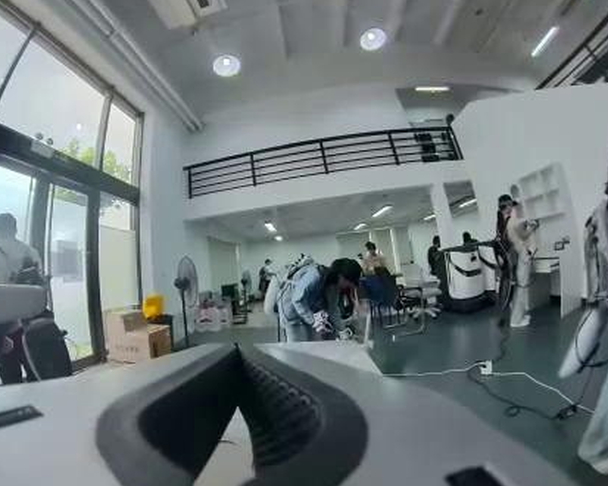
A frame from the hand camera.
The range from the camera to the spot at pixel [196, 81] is 4105 millimetres.
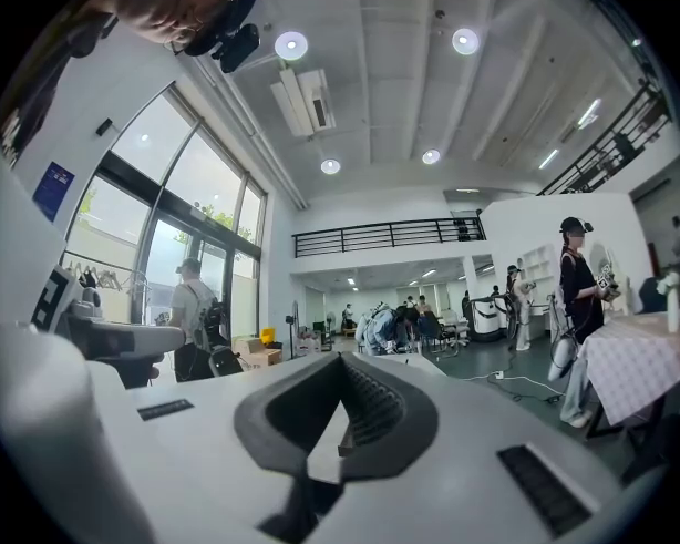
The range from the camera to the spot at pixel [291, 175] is 5176 millimetres.
